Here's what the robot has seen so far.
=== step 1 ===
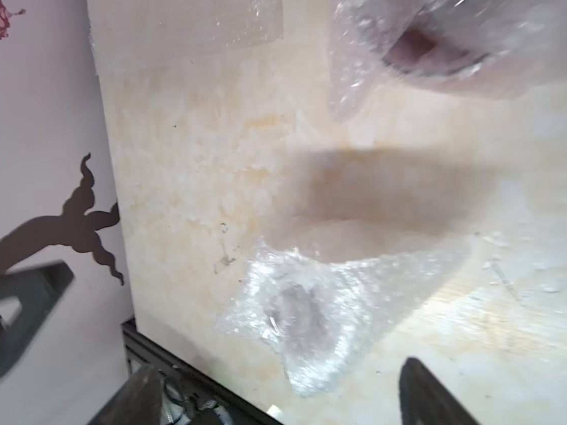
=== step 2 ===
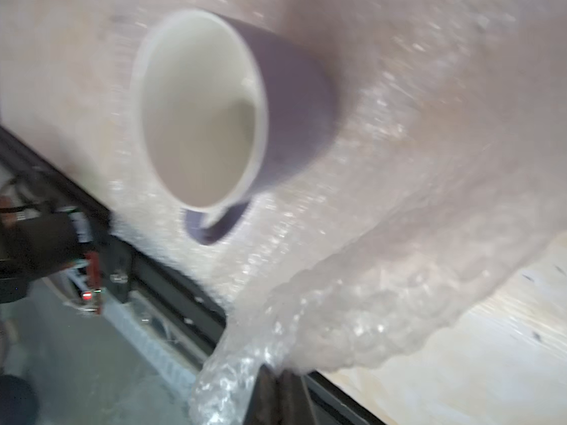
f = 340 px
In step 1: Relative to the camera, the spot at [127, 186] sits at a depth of 0.579 m.
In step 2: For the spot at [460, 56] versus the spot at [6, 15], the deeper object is the spot at [6, 15].
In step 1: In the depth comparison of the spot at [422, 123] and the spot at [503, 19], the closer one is the spot at [503, 19].
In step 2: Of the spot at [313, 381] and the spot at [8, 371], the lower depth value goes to the spot at [313, 381].
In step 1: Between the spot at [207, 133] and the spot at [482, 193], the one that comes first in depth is the spot at [482, 193].
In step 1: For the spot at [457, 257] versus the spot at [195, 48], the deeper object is the spot at [195, 48].
